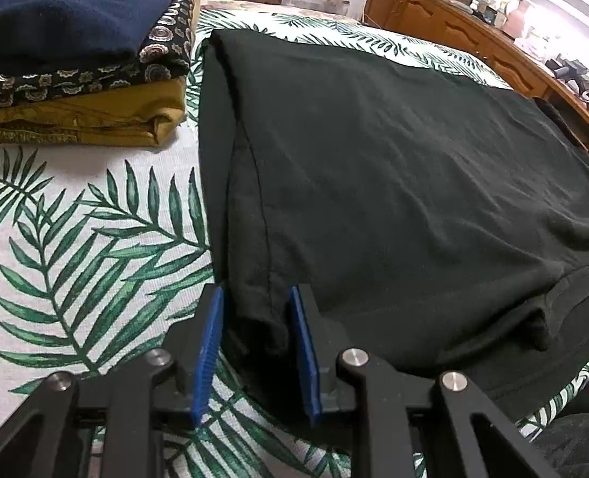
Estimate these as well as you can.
How far is point (123, 289) from me, looking through this camera?
A: 2 in
B: 1 in
C: 5 in
C
In this picture, how far from the camera is point (35, 362)?
A: 4 in
B: 3 in
A
please estimate depth for point (338, 363)
A: 3 in
B: 2 in
A
Tell which is farther away: point (357, 15) or point (356, 198).
A: point (356, 198)
B: point (357, 15)
B
Which is nearest the camera out of point (531, 95) and point (62, 156)?
A: point (62, 156)
B: point (531, 95)
A
